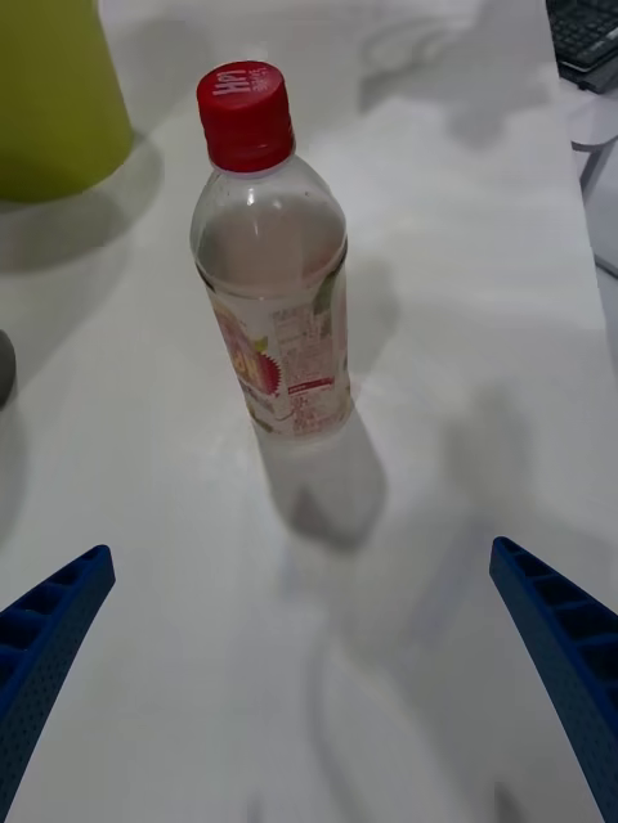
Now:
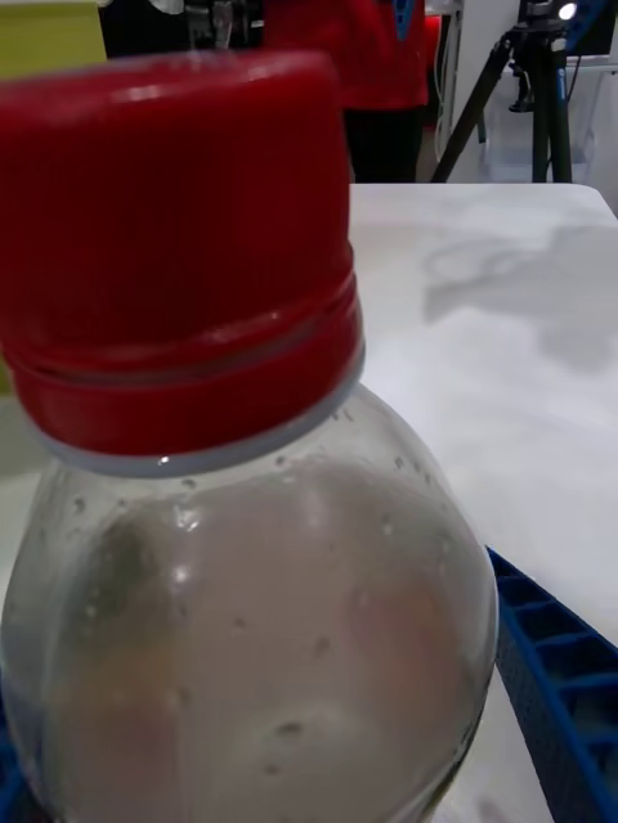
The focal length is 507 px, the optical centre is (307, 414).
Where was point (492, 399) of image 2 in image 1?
[407, 176]
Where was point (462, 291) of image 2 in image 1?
[393, 80]
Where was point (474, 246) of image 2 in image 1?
[408, 28]
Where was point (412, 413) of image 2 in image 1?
[349, 191]
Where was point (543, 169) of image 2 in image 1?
out of view
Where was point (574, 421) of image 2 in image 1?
[463, 188]
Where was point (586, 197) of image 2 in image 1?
out of view
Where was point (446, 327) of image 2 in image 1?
[377, 117]
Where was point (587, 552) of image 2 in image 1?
[454, 271]
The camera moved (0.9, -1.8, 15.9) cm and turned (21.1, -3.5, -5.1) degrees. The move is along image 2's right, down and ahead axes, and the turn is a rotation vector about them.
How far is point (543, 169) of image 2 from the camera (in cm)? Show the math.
Same point in image 1: out of view, so can't triangulate
Depth by eye: about 122.2 cm
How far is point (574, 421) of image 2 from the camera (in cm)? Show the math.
Same point in image 1: (463, 188)
Lens distortion: small
With the camera's turn undone = (463, 188) rotated by (-21.1, 3.5, 5.1) degrees = (494, 400)
Disparity in x = 494 - 574 = -80 px
Pixels from centre = 494 - 307 = 187 px
Depth = (focal length * move right - pixels from centre * move ahead) / disparity = (507 * 0.9 - 187 * 15.9) / (-80) = (456.3 - 2973.3) / (-80) = -2517 / (-80) = 31.5 cm
